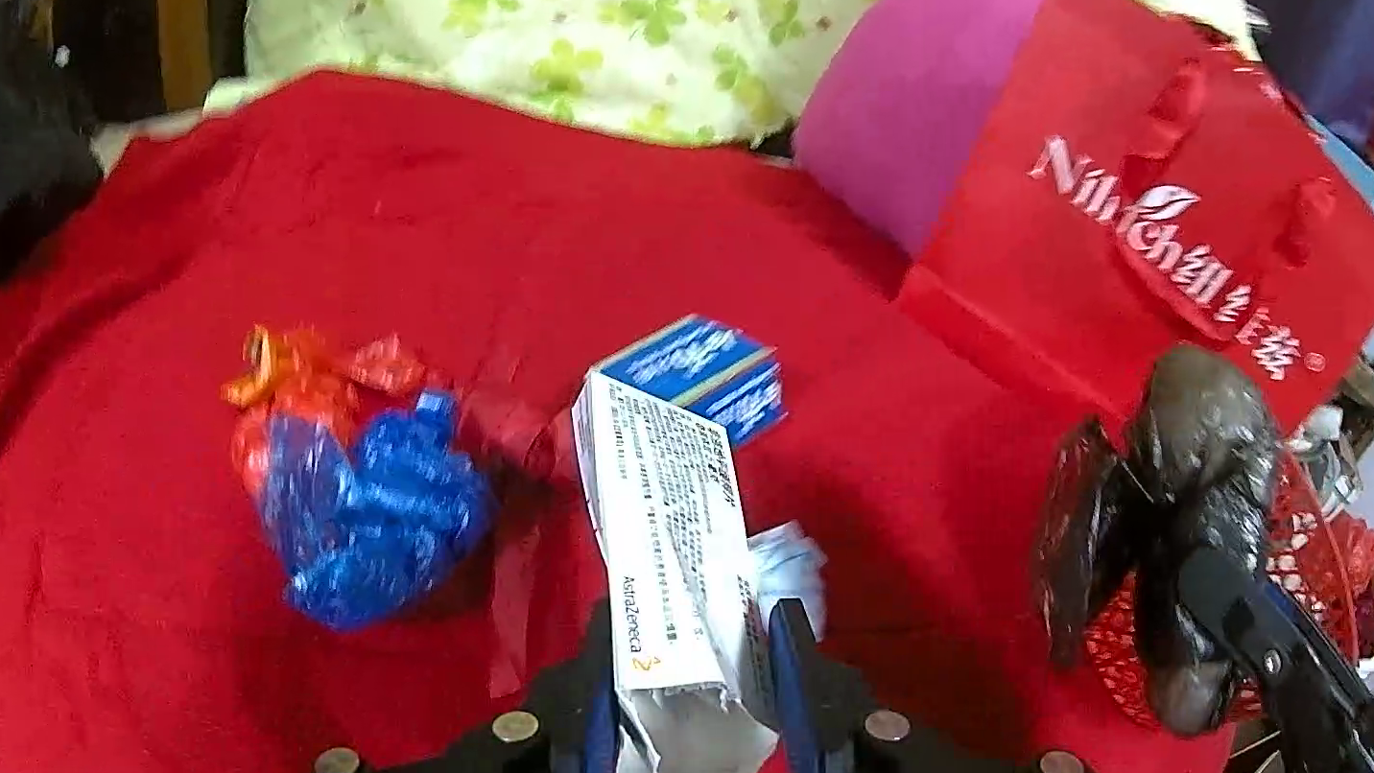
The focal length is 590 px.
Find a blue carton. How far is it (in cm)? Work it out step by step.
Location: (695, 363)
Edges: (646, 337), (783, 415)
Size in pixels = √((783 - 646)² + (415 - 337)²) = 158 px
Physical size ≈ 8.6 cm
Depth = focal length × physical size / size in pixels = 590 × 8.6 / 158 = 32.1 cm
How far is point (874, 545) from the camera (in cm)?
30.1
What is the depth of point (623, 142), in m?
0.620
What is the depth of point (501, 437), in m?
0.264
